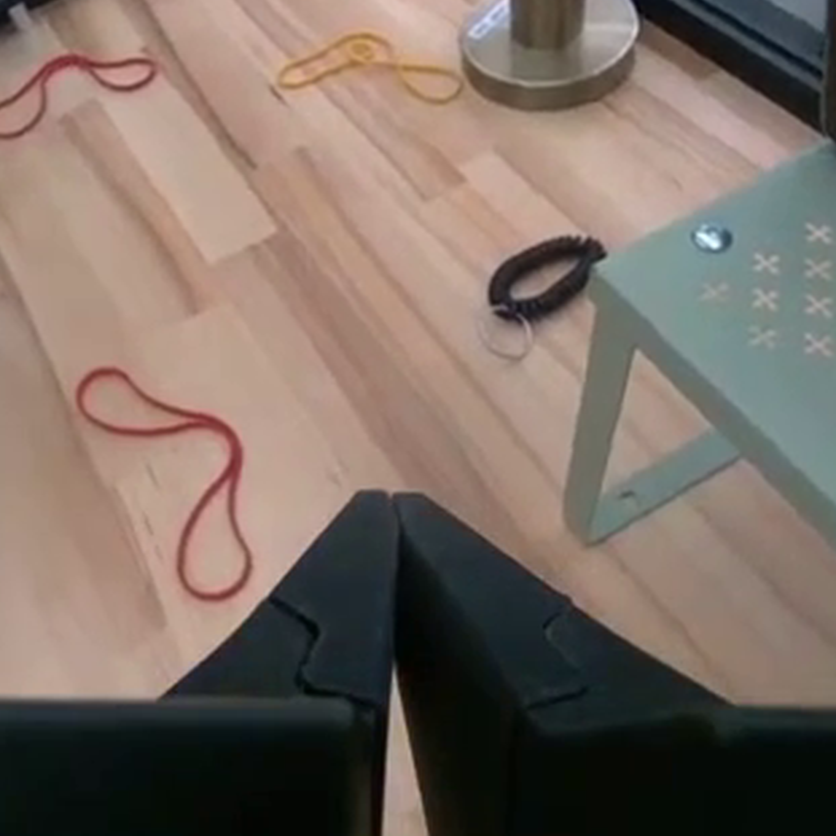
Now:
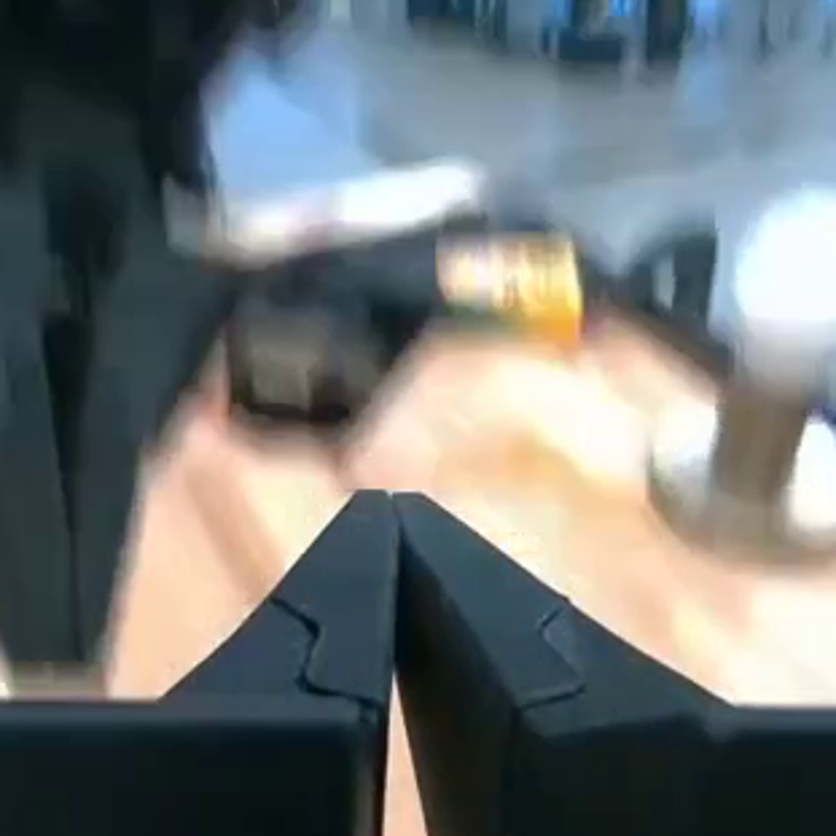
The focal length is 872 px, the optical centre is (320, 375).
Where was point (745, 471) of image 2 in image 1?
[535, 17]
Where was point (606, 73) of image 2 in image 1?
out of view
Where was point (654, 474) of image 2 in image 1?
[463, 40]
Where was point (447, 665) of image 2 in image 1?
on the gripper
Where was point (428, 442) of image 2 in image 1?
[275, 50]
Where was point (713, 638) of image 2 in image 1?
[500, 169]
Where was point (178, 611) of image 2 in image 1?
[71, 229]
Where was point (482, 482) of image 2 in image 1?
[320, 76]
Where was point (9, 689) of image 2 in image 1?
out of view
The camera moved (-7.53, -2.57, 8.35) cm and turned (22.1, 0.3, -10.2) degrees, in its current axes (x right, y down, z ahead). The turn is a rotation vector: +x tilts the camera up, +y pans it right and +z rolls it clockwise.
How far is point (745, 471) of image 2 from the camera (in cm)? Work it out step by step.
Same point in image 1: (535, 17)
Lens distortion: small
Corrected for the turn = (535, 17) rotated by (-22.1, -0.3, 10.2) degrees = (543, 410)
Shift in x = 543 - 745 = -202 px
Pixels from centre = 543 - 320 = 223 px
Depth = (focal length · move right - pixels from centre · move ahead) / shift = (872 · (-7.53) - 223 · 8.35) / (-202) = (-6566.16 - 1862.05) / (-202) = -8428.21 / (-202) = 41.7 cm
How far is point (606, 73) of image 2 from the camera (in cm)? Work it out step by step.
Same point in image 1: out of view, so can't triangulate
Depth by eye ≈ 415.7 cm
